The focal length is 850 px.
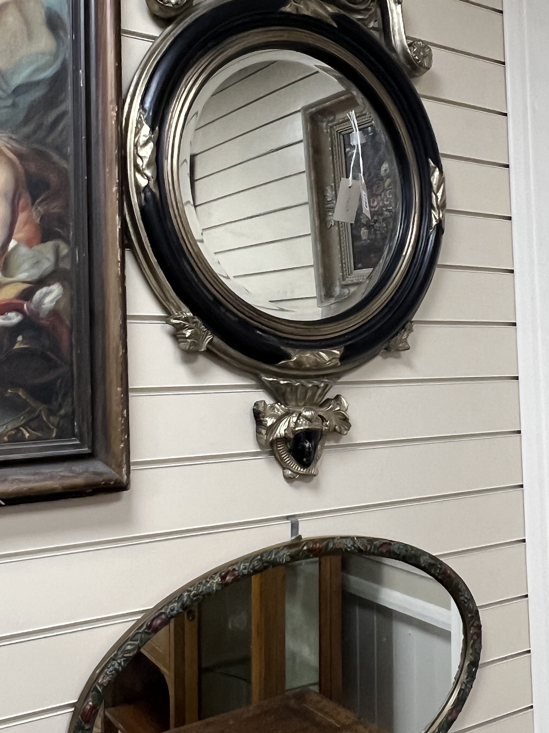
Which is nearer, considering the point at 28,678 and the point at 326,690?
the point at 28,678

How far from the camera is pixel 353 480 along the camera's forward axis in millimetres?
1478

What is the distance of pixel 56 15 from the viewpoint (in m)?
1.18

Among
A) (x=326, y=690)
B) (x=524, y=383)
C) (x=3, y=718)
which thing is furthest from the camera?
(x=524, y=383)

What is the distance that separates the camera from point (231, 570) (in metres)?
1.31

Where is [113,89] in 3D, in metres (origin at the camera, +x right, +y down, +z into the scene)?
(-0.23, -0.39, 1.20)

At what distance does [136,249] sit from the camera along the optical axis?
4.09ft

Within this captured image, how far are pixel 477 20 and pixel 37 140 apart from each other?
976 millimetres

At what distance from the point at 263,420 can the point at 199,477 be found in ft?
0.44

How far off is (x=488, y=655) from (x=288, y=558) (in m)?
0.54

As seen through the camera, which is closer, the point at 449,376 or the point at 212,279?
the point at 212,279

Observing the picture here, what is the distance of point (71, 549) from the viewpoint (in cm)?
120

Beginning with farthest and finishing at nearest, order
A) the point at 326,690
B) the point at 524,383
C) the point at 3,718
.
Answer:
the point at 524,383 → the point at 326,690 → the point at 3,718

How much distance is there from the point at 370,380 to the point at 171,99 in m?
0.58

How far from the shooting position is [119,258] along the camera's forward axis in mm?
1213

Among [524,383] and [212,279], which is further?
[524,383]

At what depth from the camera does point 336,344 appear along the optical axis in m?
1.41

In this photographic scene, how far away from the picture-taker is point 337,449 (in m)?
1.46

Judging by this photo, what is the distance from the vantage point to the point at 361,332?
1.44 meters

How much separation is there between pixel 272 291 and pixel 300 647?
57 centimetres

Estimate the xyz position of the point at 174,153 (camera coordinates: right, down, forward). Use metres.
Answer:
(-0.15, -0.31, 1.26)

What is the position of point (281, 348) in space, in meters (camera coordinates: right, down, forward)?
(0.01, -0.03, 1.35)

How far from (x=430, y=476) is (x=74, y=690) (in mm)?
711
